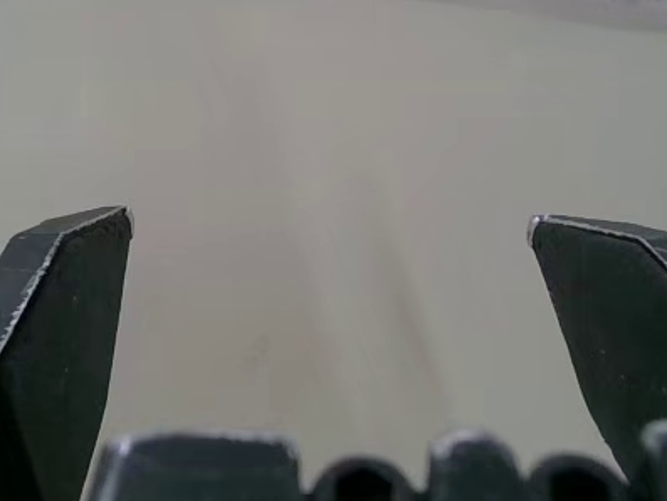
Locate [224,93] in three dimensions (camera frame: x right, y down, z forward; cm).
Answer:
(-3.4, -4.8, 19.9)

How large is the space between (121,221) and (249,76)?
122mm

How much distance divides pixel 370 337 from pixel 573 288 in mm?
85

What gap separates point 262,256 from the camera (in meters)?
0.17

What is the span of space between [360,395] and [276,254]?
4.2 cm

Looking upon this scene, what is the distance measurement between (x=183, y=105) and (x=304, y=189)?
0.141 ft

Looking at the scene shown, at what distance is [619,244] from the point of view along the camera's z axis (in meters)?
0.08

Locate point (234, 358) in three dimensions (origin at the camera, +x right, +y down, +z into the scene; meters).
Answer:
(-0.022, 0.024, 0.150)

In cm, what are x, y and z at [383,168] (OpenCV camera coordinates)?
(1.6, -2.6, 21.2)

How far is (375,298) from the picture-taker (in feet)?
0.60

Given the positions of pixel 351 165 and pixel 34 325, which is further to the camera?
pixel 351 165

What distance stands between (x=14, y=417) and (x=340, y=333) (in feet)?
0.38

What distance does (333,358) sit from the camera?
165 millimetres

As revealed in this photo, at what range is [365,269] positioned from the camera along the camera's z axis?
0.19 meters

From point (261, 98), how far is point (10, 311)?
0.502ft

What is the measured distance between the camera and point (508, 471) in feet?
0.20

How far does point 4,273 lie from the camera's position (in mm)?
67

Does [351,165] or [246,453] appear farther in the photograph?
[351,165]

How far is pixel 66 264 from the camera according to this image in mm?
73

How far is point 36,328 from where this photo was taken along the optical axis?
0.06 meters
